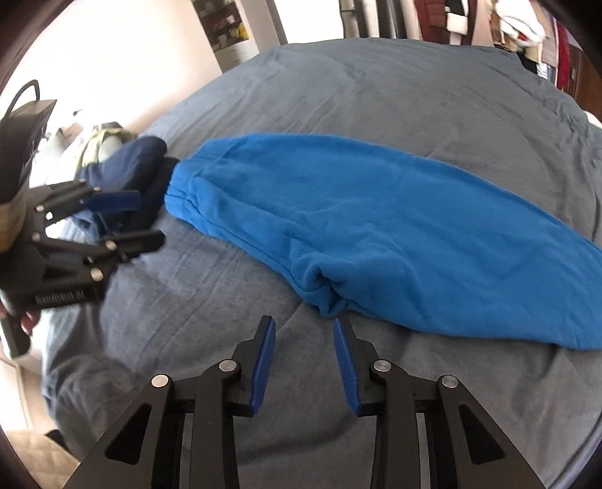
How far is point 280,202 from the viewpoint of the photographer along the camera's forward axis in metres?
0.211

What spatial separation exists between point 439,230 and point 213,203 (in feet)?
0.667

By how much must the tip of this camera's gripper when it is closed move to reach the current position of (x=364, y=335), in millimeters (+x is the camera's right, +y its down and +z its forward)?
(38, 14, 14)

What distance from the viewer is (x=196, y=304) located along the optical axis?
0.188 metres

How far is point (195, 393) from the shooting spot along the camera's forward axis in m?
0.057

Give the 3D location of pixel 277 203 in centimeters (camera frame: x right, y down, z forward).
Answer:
(-2.4, -5.0, 21.1)

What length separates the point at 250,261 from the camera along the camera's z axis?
0.197 metres

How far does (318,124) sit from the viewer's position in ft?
0.957

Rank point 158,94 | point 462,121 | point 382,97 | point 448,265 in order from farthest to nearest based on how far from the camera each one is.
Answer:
point 158,94
point 382,97
point 462,121
point 448,265

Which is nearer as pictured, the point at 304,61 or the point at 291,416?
the point at 291,416

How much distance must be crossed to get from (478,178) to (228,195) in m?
0.256

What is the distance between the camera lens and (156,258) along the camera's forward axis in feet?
0.779

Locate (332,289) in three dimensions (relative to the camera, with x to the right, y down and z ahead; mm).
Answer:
(19, 20, 151)

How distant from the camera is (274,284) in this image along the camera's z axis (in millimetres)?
180

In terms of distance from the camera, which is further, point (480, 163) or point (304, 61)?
point (304, 61)

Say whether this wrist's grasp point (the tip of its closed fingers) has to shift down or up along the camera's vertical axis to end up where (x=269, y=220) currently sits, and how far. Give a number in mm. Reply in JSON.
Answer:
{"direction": "up", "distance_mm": 68}

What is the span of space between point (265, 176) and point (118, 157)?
0.836 ft

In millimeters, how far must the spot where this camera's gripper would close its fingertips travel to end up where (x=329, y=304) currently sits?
29

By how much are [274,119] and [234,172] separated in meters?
0.164

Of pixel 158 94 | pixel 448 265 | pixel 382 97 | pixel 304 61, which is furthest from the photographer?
pixel 158 94

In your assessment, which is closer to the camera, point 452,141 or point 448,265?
point 448,265

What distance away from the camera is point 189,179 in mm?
243

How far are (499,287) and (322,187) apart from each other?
0.176 meters

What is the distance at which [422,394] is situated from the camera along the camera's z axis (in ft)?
0.201

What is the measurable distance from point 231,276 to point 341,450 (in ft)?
0.523

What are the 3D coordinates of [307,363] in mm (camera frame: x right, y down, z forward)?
(3, 68, 141)

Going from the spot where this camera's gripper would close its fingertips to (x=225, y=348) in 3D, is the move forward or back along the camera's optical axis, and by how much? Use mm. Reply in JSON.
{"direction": "forward", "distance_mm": 30}
